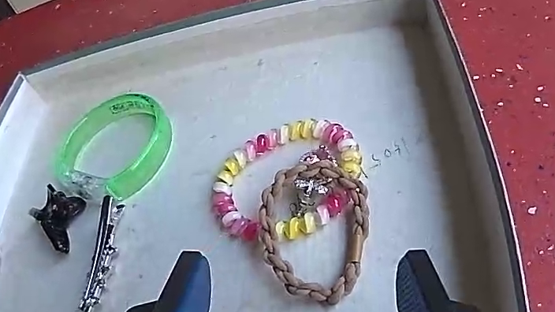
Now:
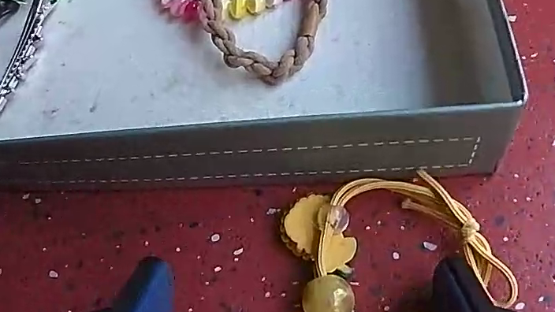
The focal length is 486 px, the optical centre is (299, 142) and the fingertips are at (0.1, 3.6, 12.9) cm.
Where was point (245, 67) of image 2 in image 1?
[304, 295]
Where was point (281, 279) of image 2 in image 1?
out of view
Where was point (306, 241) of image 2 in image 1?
out of view
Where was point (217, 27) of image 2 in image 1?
[277, 260]
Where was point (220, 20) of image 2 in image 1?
[278, 251]
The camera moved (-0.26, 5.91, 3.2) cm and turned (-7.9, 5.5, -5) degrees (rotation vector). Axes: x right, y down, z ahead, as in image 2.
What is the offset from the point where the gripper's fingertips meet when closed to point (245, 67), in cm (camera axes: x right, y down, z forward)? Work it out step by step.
Same point in image 1: (304, 295)
Lens distortion: small
Corrected for the turn = (304, 295) rotated by (7.9, -5.5, 5) degrees = (248, 222)
Parallax in y = 222 - 67 = 155 px
Pixels from centre = 222 - 142 = 80 px
Depth = (focal length * move down - pixels from centre * move ahead) / parallax = (486 * 5.91 - 80 * 3.2) / 155 = (2872.26 - 256) / 155 = 2616.26 / 155 = 16.9 cm
Right of the camera = (x - centre x) * depth / focal length = (245 - 299) * 16.9 / 486 = -1.9 cm
Down from the camera = (y - centre y) * depth / focal length = (67 - 142) * 16.9 / 486 = -2.6 cm
From the fingertips = (right, down, depth) - fingertips = (-1.9, -2.6, 16.9) - (0.1, 3.6, 12.9) = (-2.0, -6.2, 4.0) cm
If I closed now, would that point be between the fingertips? no
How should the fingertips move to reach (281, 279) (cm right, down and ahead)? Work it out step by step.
Same point in image 1: out of view, so can't triangulate
Depth ~ 13.3 cm
Right of the camera ~ -0.5 cm
Down from the camera ~ 3.9 cm
From the fingertips = (right, down, depth) - fingertips = (-0.5, 3.9, 13.3) - (0.1, 3.6, 12.9) = (-0.6, 0.3, 0.4) cm
If I closed now, would that point be between the fingertips? yes
